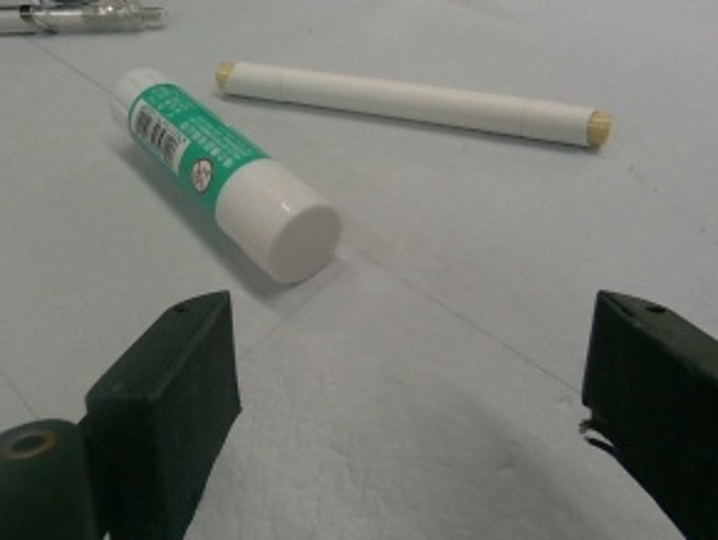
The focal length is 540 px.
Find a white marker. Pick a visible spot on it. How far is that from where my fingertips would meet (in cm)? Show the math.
Where the fingertips would meet: at (405, 327), depth ≈ 11.2 cm
White marker: at (409, 102), depth ≈ 19.4 cm
Forward = object depth - fingertip depth = 19.4 - 11.2 = 8.2 cm
Right of the fingertips ≈ 0.8 cm
Down from the fingertips ≈ -7.6 cm
Straight-line distance = √(forward² + right² + down²) = √(8.2² + 0.8² + (-7.6)²) = 11.2 cm
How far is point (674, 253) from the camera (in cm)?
15.7
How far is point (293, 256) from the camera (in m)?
0.145
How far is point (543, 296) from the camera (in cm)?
15.0
